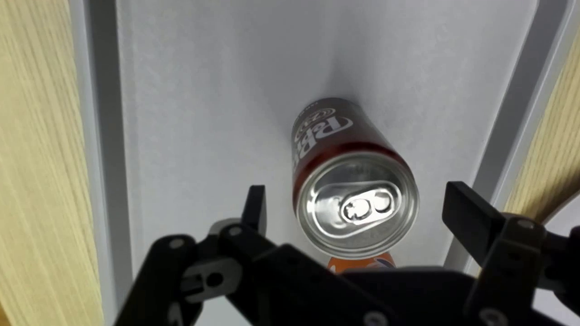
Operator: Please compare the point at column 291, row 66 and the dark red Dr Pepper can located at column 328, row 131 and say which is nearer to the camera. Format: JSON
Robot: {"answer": "dark red Dr Pepper can located at column 328, row 131"}
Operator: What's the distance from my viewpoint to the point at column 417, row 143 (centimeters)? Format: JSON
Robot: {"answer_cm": 24.5}
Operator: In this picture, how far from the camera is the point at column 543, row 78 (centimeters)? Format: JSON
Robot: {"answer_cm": 21.4}
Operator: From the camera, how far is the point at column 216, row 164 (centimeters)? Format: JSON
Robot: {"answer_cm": 25.1}
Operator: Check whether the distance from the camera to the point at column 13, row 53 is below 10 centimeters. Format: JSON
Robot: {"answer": false}
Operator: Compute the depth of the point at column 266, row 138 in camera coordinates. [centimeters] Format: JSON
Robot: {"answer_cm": 24.3}
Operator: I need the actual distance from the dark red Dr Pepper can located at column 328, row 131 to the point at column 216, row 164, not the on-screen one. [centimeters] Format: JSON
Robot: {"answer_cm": 11.5}
